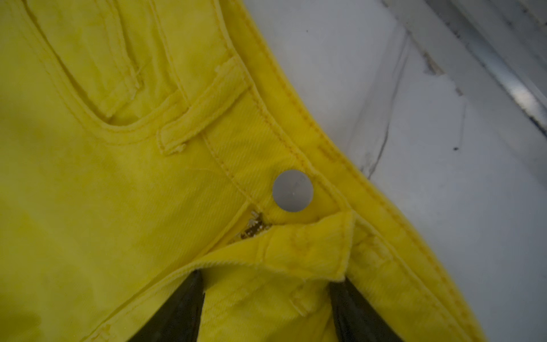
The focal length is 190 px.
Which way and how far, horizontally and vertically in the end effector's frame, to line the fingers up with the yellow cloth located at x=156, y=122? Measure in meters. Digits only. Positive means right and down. (-0.051, -0.065)
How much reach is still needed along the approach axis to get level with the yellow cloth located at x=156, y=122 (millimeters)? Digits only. 32
